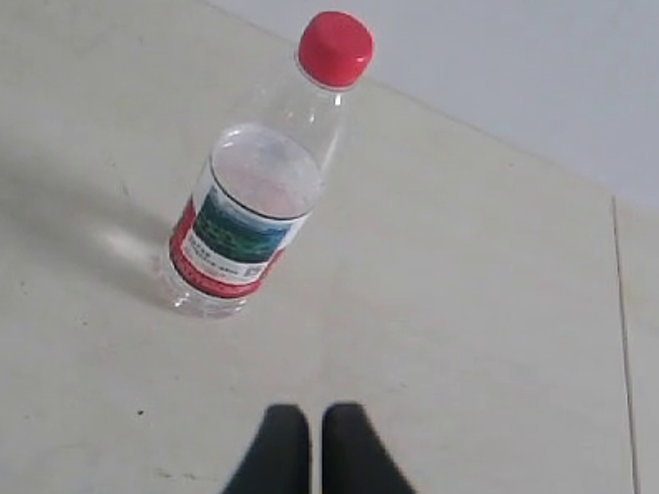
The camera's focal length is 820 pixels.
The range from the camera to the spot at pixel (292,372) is 52.1 cm.
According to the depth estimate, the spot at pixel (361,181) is 63.7 cm from the camera.
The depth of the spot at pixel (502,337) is 60.8 cm.
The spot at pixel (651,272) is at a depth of 72.0 cm.
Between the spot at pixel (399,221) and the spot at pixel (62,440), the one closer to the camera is the spot at pixel (62,440).
